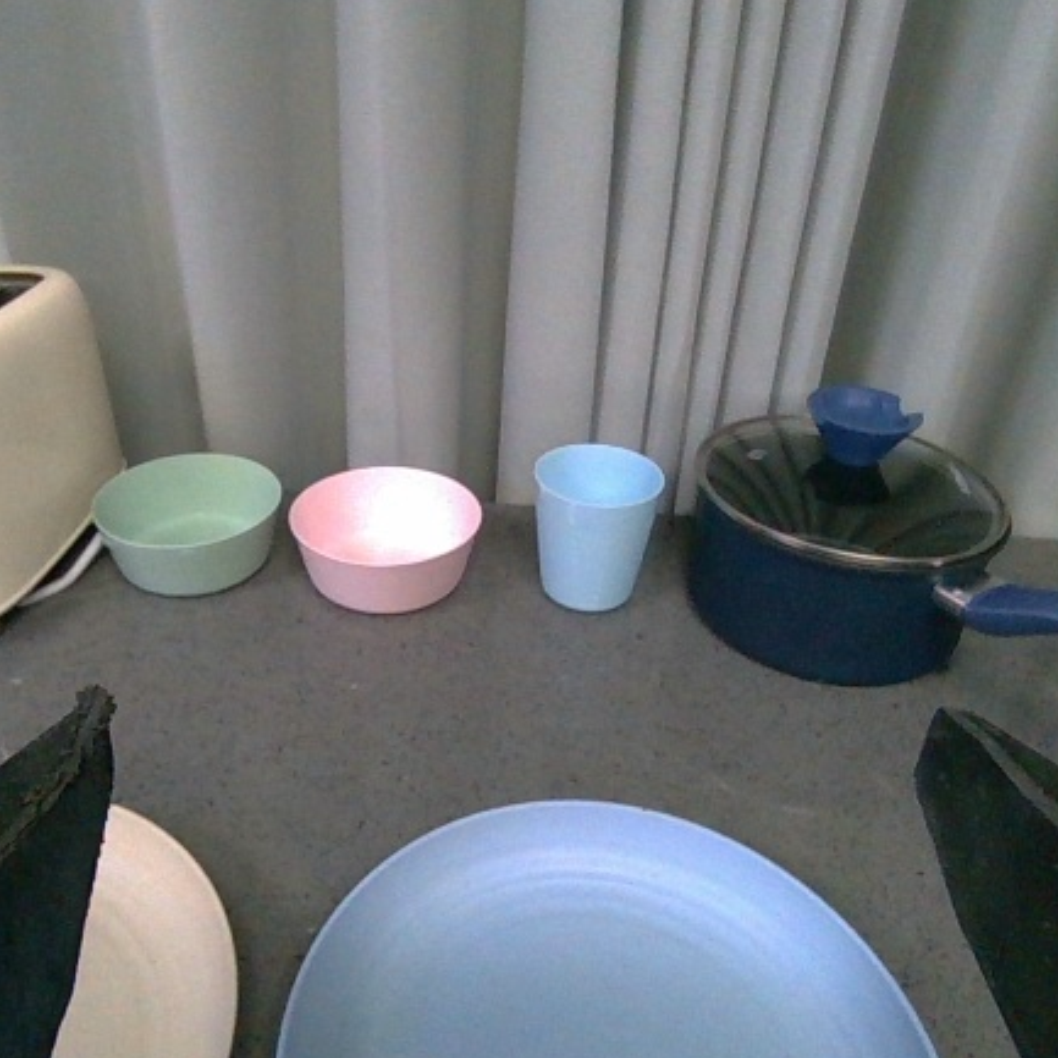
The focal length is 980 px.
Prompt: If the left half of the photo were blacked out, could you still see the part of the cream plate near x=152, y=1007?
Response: no

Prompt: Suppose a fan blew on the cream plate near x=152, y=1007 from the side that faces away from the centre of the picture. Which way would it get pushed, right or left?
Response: right

